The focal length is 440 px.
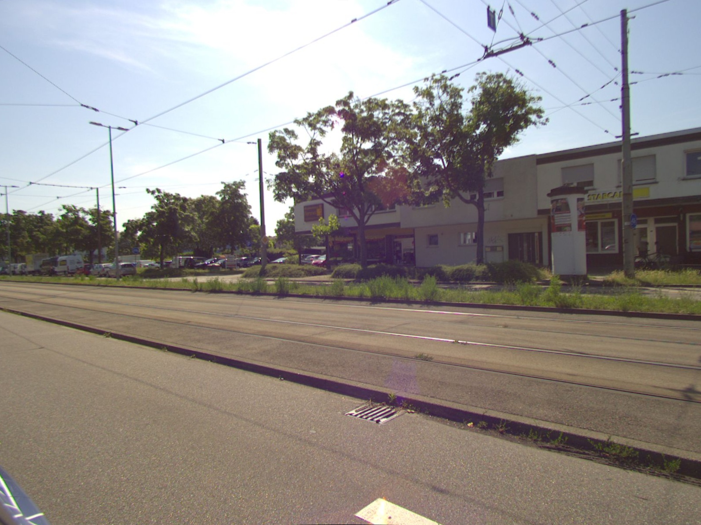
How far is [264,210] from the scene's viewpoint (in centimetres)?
3411

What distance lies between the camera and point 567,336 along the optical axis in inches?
288

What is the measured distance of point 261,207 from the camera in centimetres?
3379

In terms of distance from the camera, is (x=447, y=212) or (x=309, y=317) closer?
(x=309, y=317)

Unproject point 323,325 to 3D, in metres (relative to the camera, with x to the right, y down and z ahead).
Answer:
(-0.58, 1.35, 9.64)

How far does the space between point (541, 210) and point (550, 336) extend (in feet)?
70.3

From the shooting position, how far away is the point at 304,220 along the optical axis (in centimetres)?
4033

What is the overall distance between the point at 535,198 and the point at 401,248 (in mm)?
11979

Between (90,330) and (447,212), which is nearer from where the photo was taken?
(90,330)

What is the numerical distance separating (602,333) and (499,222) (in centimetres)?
2389

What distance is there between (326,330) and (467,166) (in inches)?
609

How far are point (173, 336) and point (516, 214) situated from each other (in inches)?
939

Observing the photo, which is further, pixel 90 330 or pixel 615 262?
pixel 615 262

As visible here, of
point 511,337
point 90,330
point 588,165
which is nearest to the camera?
point 511,337

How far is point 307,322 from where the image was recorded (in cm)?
1014

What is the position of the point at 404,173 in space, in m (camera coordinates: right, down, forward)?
(3.57, -5.69, 28.90)

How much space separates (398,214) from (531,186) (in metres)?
9.97

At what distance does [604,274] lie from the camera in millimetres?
21591

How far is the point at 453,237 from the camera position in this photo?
1286 inches

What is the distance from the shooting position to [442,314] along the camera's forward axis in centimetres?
1057

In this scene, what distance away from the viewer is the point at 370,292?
44.5 ft

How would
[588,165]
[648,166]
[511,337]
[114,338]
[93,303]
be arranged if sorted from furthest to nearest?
[588,165]
[648,166]
[93,303]
[114,338]
[511,337]

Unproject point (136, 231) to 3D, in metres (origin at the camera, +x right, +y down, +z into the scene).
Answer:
(-22.94, -3.21, 46.59)
